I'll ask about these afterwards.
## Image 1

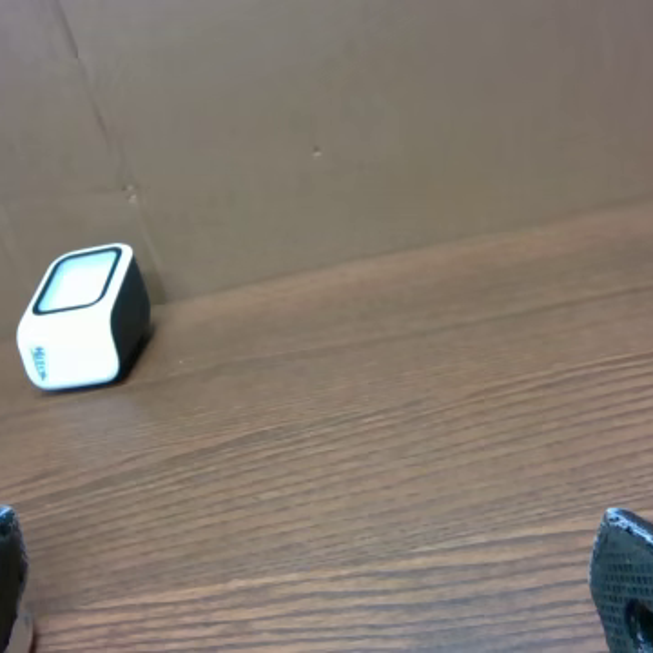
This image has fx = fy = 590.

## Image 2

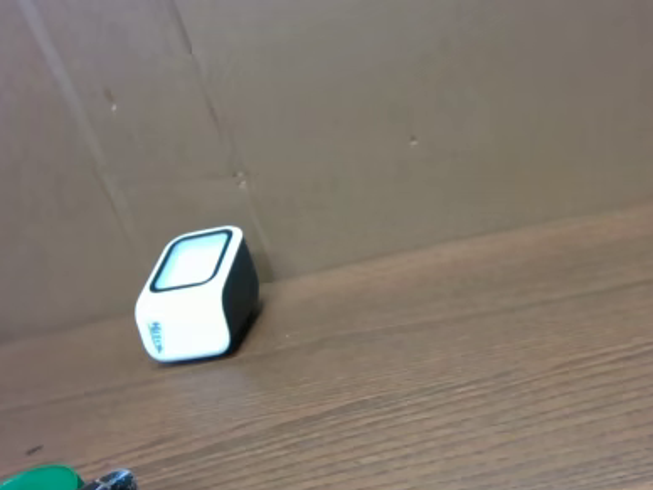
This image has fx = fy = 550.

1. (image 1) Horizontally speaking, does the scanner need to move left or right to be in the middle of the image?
Right.
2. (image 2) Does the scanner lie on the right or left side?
Left.
